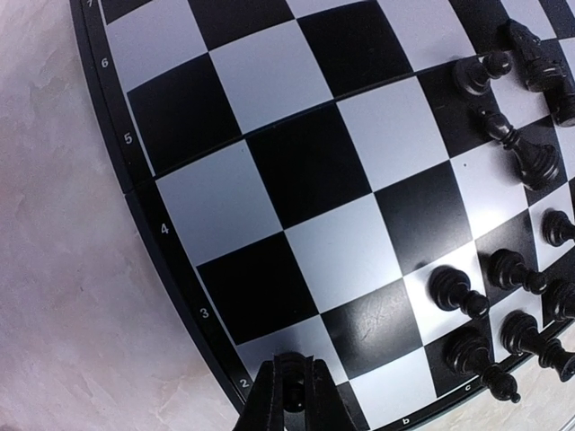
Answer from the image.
the spot at (42, 173) further than 20 centimetres from cam
(yes/no) Answer: No.
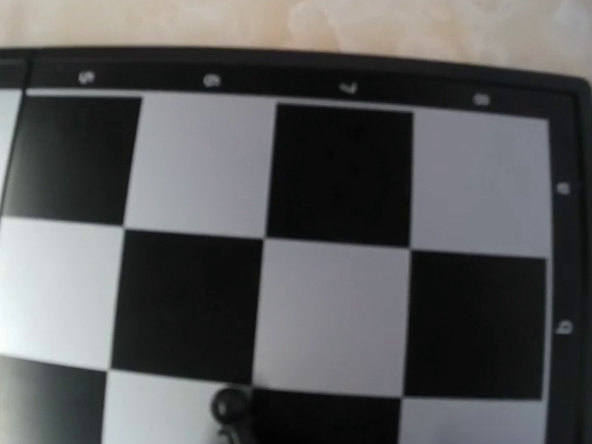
the spot at (312, 150) further than 23 centimetres from cam
(yes/no) Answer: No.
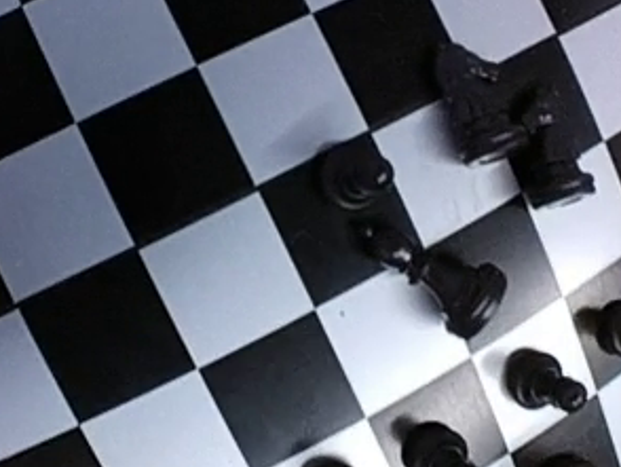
the spot at (60, 144) further than 30 centimetres from cam
(yes/no) Answer: No.
